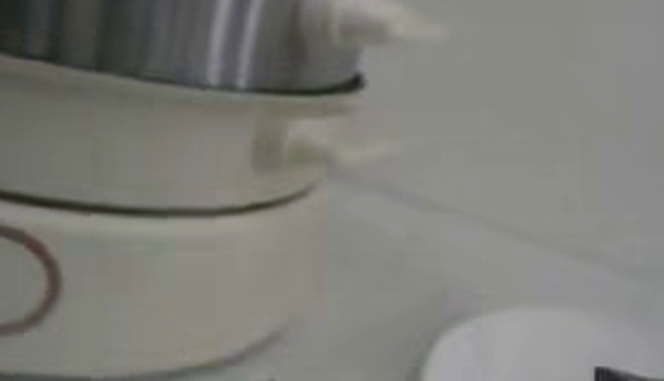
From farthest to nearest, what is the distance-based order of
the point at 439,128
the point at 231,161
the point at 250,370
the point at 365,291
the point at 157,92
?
the point at 439,128 → the point at 365,291 → the point at 250,370 → the point at 231,161 → the point at 157,92

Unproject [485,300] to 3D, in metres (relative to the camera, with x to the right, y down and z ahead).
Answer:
(0.113, 0.081, 0.569)

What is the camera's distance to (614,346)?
1.625 feet

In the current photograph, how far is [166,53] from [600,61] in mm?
470

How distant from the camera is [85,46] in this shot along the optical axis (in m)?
0.308

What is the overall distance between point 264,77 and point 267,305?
0.128 m

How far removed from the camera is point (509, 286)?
602 mm

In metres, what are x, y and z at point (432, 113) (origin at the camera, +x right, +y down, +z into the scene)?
(0.094, -0.071, 0.727)

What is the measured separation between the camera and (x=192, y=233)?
35.9 centimetres

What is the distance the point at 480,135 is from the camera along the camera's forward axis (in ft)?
2.355

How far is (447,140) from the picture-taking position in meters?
0.728

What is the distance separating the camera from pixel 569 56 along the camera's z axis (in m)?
0.683

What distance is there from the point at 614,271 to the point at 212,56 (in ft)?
1.581

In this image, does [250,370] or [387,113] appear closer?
[250,370]

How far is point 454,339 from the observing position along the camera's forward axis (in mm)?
439

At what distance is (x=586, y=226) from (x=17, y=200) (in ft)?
1.708

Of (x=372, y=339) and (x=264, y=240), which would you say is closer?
(x=264, y=240)

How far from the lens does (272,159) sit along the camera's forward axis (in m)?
0.368

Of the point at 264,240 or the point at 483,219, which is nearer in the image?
the point at 264,240

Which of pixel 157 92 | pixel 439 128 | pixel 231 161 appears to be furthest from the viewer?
pixel 439 128

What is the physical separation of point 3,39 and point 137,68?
4.8cm

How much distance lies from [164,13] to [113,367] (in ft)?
0.529

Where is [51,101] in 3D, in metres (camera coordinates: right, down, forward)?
(-0.107, -0.034, 0.314)
